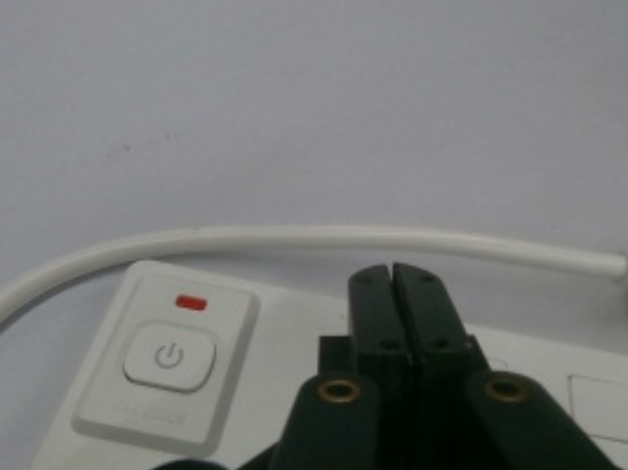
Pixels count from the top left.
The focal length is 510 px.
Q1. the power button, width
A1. Roughly 0.018 meters.

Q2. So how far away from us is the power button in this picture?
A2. Roughly 0.108 meters.

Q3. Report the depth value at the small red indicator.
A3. 0.115 meters.

